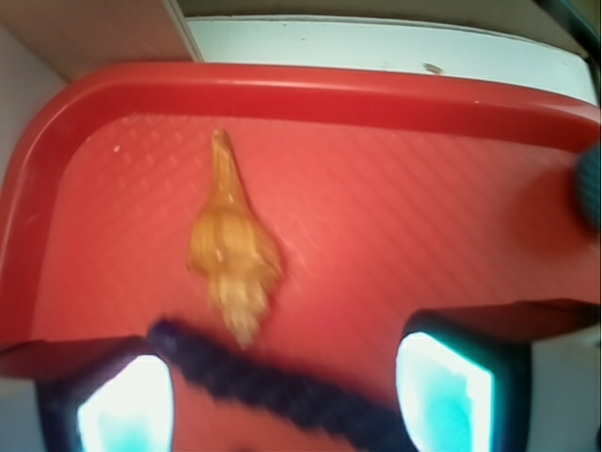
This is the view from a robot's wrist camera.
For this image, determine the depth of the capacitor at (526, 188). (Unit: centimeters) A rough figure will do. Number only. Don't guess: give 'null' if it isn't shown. null
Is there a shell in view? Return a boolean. true
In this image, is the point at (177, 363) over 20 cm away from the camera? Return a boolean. false
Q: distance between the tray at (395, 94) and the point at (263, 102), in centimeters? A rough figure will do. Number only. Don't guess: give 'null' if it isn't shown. 5
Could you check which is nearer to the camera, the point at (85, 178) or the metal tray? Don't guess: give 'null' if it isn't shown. null
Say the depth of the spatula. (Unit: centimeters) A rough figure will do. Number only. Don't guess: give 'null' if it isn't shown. null
